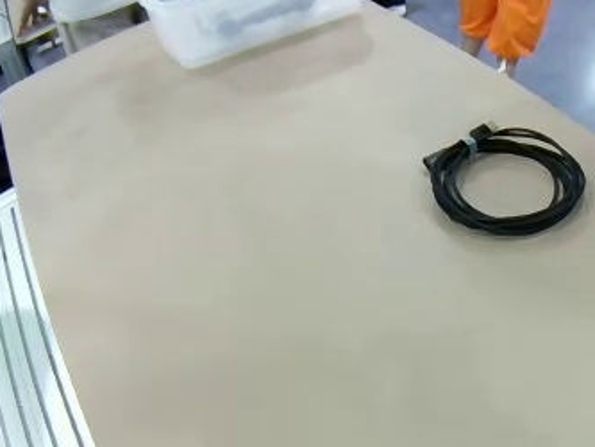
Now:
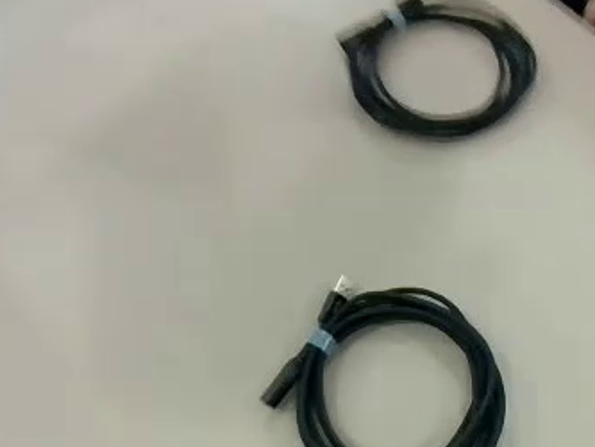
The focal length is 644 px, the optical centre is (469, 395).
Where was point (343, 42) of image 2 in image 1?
[429, 163]
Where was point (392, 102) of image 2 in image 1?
[467, 206]
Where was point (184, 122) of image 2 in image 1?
[295, 213]
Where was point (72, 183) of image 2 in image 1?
[196, 249]
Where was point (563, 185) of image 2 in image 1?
out of view
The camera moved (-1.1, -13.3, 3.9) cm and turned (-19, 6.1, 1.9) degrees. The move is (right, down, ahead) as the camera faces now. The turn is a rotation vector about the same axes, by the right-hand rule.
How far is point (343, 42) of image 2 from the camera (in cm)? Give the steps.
Same point in image 1: (429, 163)
Lens distortion: too large to triangulate
Depth ≈ 46.4 cm
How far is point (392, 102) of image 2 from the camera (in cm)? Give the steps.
Same point in image 1: (467, 206)
Lens distortion: too large to triangulate
Depth ≈ 44.8 cm
